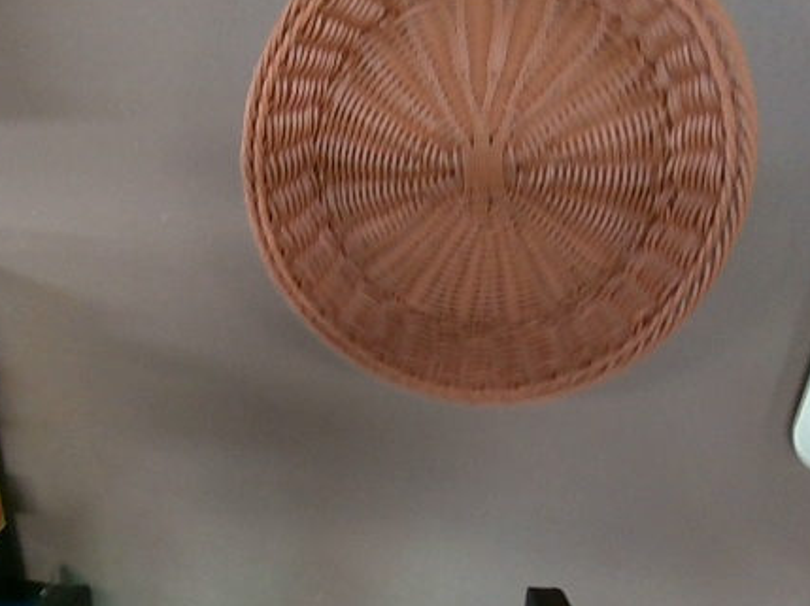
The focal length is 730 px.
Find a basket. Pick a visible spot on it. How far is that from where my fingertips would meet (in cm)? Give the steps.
Where the fingertips would meet: pixel (315, 597), depth ≈ 16.3 cm
Basket: pixel (499, 148), depth ≈ 45.8 cm
Ahead = object depth - fingertip depth = 45.8 - 16.3 = 29.5 cm
Right of the fingertips ≈ 9.3 cm
Down from the fingertips ≈ -18.7 cm
Total distance = √(ahead² + right² + down²) = √(29.5² + 9.3² + (-18.7)²) = 36.1 cm
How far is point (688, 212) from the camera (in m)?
0.43
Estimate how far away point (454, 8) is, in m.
0.43
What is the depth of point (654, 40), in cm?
40.0
